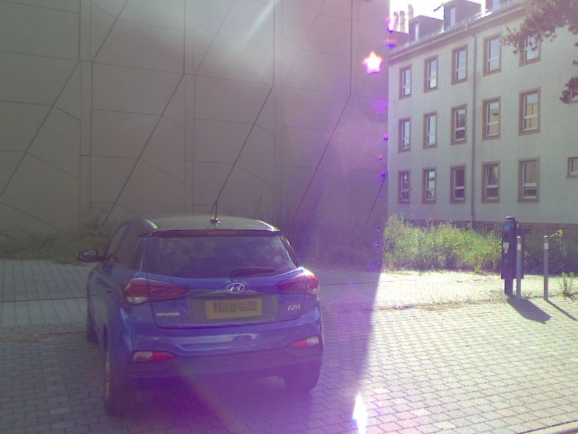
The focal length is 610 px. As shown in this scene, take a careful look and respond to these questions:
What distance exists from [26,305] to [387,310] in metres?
4.98

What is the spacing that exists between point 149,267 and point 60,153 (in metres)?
13.6

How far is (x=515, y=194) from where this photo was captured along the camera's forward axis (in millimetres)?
31091

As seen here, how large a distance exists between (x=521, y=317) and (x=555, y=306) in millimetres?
1235

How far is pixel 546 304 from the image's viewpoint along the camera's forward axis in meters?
9.55

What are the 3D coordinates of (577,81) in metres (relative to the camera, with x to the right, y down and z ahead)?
(12.52, -5.65, 25.17)

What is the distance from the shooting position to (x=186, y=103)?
725 inches

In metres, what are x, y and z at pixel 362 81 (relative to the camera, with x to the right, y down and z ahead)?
(2.55, -4.43, 20.67)

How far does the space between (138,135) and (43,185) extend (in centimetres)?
272

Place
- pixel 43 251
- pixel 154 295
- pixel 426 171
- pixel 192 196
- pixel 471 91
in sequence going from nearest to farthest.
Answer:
pixel 154 295
pixel 43 251
pixel 192 196
pixel 471 91
pixel 426 171

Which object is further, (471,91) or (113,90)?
(471,91)

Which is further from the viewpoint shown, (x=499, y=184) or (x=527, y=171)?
(x=527, y=171)

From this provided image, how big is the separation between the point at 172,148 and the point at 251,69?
341 centimetres

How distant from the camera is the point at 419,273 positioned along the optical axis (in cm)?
1292

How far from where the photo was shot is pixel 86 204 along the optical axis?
57.1ft

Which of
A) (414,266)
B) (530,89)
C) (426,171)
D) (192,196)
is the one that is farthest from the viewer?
(426,171)

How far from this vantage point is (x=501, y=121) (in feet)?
105

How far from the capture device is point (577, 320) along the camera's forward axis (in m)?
8.25

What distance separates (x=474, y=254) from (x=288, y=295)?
1095 cm

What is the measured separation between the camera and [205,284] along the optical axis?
4.71 meters

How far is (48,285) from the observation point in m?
10.8

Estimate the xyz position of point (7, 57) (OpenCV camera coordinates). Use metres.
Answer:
(-7.02, -3.90, 16.73)

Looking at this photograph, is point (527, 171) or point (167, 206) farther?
point (527, 171)
